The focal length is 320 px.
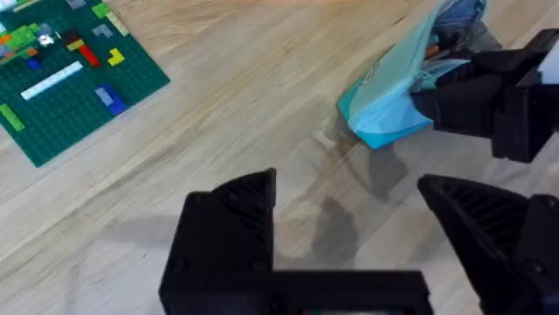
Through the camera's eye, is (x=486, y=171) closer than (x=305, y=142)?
No

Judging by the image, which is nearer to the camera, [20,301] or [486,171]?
[20,301]

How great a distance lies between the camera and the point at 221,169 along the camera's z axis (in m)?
0.354

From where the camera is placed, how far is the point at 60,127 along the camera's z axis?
1.087 feet

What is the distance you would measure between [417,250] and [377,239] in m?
0.051

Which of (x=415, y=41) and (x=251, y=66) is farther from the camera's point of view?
(x=251, y=66)

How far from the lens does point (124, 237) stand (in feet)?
1.041

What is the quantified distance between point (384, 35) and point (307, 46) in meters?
0.119

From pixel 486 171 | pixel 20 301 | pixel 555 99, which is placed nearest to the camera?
pixel 555 99

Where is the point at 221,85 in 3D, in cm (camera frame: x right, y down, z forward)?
(-6.6, -9.0, 38.1)

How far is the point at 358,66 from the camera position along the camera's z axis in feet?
1.394

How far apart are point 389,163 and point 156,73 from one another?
29.8 cm

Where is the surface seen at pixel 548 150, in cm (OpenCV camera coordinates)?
(38.4, -1.5, 44.9)

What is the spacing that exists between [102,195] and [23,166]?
82 mm

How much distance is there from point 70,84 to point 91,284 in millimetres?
209

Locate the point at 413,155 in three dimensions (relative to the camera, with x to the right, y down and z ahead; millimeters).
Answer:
(174, -7, 404)

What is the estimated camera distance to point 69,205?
316mm

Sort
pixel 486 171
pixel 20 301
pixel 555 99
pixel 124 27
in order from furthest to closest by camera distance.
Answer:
1. pixel 486 171
2. pixel 124 27
3. pixel 20 301
4. pixel 555 99

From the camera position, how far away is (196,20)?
15.65 inches

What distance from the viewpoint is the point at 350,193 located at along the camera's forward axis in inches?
14.76

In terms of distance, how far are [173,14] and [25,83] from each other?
0.586ft

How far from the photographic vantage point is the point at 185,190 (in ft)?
1.117

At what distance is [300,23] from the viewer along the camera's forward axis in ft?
1.397
